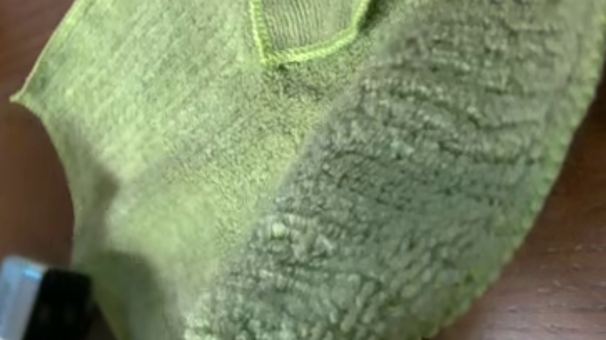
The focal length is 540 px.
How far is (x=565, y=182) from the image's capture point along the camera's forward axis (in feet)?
0.50

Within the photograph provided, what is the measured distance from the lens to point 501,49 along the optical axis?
0.356 ft

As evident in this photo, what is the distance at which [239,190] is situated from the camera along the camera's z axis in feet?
0.67

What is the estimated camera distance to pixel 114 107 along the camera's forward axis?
264 mm

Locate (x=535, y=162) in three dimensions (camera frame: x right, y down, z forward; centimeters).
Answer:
(4.1, -0.1, 10.0)

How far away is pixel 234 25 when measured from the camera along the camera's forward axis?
8.41 inches

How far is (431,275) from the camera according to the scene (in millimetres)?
91

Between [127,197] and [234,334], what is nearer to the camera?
[234,334]

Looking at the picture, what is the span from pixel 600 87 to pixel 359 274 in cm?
9.7

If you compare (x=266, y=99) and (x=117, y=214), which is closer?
(x=266, y=99)

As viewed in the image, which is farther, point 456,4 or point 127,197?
point 127,197

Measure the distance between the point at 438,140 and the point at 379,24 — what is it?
0.07 m

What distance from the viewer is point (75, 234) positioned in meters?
0.29

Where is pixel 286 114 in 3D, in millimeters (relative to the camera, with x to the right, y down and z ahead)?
(-6, -19, 195)

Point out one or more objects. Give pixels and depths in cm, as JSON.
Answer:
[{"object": "cloth", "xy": [404, 217], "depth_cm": 9.7}]

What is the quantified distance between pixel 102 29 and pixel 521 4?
21.3 cm

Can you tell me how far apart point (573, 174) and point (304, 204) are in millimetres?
88

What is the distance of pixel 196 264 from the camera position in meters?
0.22
